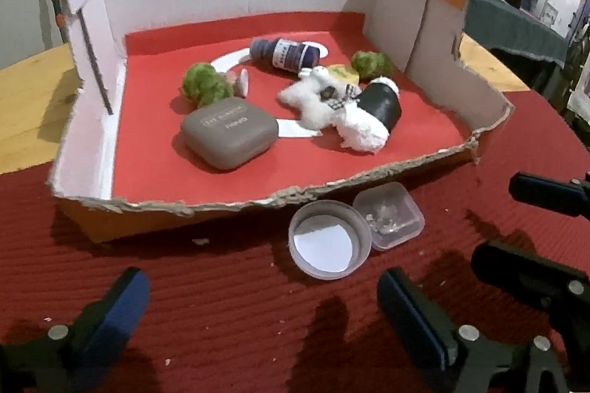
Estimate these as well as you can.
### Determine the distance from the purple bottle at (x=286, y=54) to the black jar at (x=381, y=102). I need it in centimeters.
~9.2 cm.

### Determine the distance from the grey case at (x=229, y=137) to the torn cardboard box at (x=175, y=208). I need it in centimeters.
~6.4 cm.

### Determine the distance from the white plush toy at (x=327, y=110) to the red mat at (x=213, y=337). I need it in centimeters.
~15.2 cm.

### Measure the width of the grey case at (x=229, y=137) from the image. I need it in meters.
~0.048 m.

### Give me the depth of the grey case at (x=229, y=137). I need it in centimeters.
~15.8 cm.

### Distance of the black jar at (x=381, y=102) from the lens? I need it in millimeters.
~178 mm.

